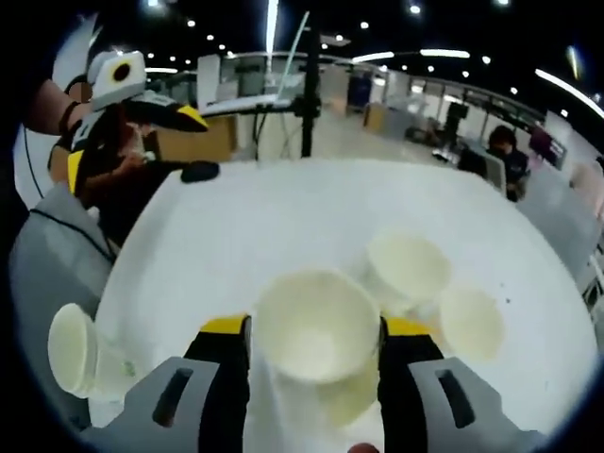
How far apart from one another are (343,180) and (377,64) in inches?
230.89

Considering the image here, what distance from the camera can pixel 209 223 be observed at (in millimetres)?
280

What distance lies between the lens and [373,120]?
14.297 ft

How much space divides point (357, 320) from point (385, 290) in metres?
0.04

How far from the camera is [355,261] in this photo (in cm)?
24.6

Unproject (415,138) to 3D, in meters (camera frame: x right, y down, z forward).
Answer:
(2.618, -2.327, 4.215)

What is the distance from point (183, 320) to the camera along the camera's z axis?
15.9cm

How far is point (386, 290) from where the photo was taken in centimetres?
12.8

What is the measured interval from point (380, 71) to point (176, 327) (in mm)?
6179

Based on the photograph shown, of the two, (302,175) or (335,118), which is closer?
(302,175)

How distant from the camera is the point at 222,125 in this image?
1460mm

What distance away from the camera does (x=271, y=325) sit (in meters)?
0.10

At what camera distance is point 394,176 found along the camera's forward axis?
0.48 meters

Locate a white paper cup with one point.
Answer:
[316, 321]

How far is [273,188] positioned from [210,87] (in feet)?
20.02

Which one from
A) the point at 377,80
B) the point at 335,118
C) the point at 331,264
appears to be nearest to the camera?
the point at 331,264

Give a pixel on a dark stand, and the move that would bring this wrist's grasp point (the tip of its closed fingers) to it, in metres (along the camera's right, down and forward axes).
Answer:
(309, 94), offset (-0.021, -0.466, 0.381)

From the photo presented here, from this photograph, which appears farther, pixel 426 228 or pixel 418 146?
pixel 418 146

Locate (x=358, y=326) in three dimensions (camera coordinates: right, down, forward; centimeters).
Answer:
(2.6, 5.4, 10.2)
